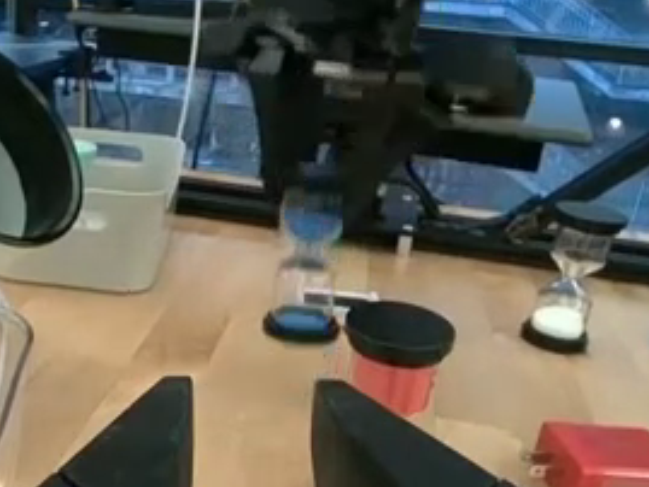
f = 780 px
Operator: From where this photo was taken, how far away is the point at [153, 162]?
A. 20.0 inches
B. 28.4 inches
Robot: B.
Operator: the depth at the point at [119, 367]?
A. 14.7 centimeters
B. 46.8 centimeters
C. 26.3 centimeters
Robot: B.
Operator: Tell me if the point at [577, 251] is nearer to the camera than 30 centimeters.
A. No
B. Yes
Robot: A.
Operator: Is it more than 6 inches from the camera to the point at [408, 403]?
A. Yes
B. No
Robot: A.
